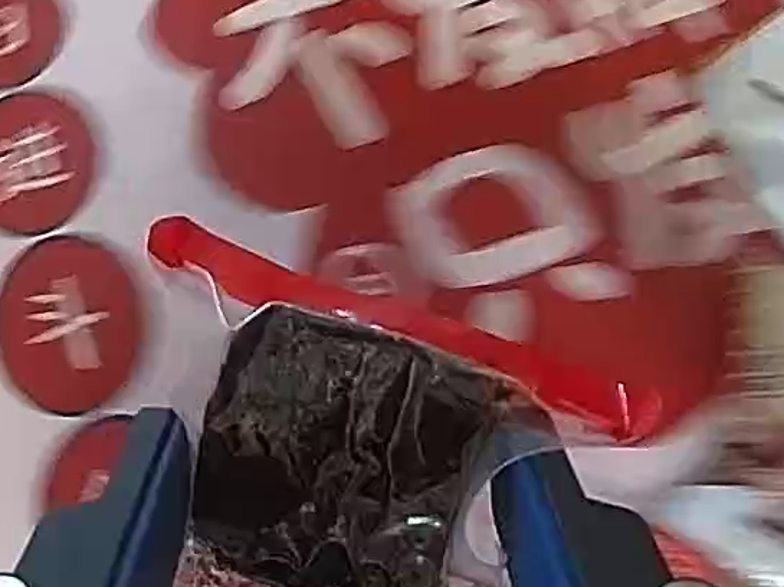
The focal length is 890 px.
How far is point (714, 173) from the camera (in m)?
0.30
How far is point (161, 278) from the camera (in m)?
0.27
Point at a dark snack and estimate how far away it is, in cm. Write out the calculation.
Pixel: (337, 440)
Opposite edges: (203, 424), (463, 500)
Size in the image = sqrt((463 - 203)**2 + (500 - 424)**2) = 271 px
True size ~ 3.5 cm
Depth = focal length * true size / size in the image = 890 * 3.5 / 271 = 11.5 cm
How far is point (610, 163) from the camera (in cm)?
29.8
